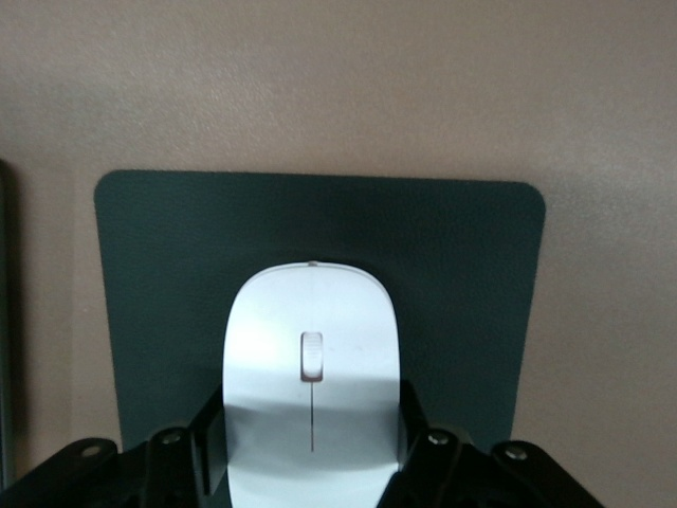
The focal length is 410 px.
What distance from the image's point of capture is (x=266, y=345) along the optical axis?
0.459ft

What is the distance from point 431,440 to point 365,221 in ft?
0.248

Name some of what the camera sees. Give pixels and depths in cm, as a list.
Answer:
- mouse (312, 361): 14.2 cm

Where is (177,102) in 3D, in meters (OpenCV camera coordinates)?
(-0.057, -0.054, 0.140)

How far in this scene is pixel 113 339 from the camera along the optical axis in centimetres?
16.0

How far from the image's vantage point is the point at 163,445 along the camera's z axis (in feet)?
0.363

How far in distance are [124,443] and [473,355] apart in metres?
0.150

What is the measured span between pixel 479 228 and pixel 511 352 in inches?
2.10

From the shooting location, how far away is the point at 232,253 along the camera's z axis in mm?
153

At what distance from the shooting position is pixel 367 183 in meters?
0.147

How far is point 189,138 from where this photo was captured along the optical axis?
0.143m

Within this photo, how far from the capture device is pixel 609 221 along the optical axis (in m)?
0.152

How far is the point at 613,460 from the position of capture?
6.99 inches

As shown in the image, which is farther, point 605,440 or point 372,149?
point 605,440

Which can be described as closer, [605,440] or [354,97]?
[354,97]

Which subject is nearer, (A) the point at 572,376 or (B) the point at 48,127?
(B) the point at 48,127

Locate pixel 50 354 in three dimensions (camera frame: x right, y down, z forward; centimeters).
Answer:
(-11.6, 3.8, 16.2)

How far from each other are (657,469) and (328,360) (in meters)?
0.158
